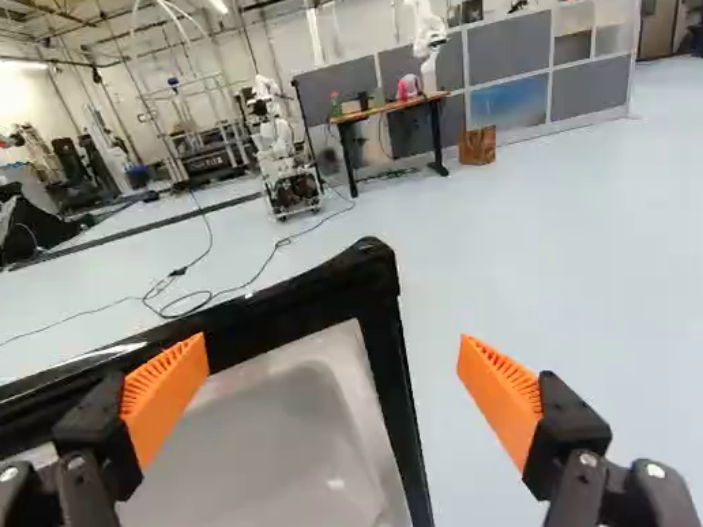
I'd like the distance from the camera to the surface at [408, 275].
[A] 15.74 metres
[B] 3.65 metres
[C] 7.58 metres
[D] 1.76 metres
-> D
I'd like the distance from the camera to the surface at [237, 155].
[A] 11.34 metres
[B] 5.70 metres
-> B
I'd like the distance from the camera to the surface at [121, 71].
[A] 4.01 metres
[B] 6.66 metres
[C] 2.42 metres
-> B
